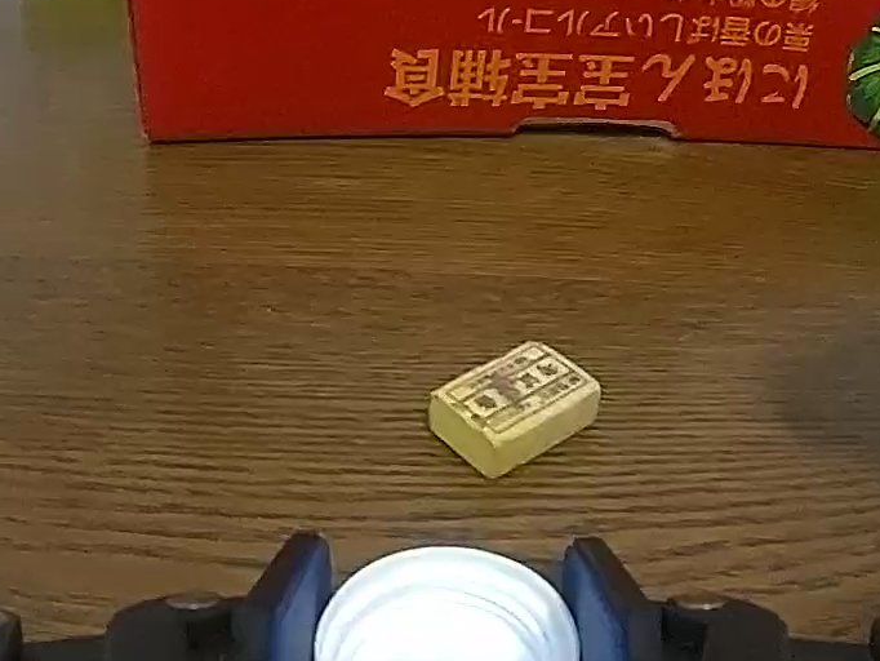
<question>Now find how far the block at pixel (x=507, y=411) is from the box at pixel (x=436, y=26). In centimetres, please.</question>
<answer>16.0 cm.</answer>
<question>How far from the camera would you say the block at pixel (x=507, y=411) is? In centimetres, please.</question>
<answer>19.5 cm.</answer>
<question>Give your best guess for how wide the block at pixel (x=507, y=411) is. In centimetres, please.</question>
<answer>2.3 cm.</answer>
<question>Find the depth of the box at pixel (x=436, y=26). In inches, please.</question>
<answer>12.0 in.</answer>
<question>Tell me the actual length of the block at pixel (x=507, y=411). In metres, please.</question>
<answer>0.033 m.</answer>
